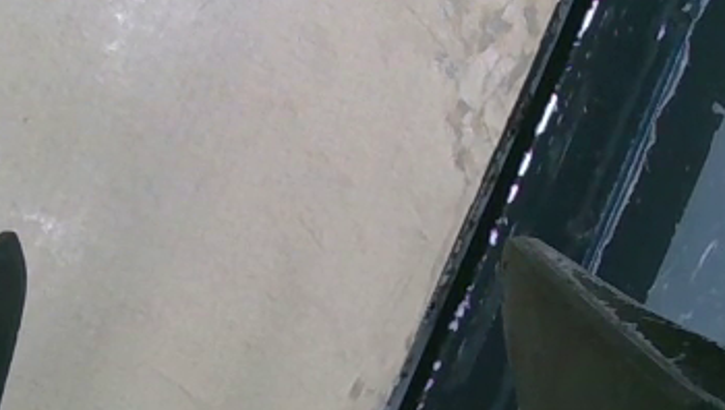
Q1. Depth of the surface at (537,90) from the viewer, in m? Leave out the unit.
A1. 0.386

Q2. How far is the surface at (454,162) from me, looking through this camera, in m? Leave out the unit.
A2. 0.368

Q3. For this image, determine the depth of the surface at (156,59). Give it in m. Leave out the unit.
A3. 0.282

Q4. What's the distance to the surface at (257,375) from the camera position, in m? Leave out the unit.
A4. 0.339

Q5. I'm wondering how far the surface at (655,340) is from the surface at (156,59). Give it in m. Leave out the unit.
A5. 0.214

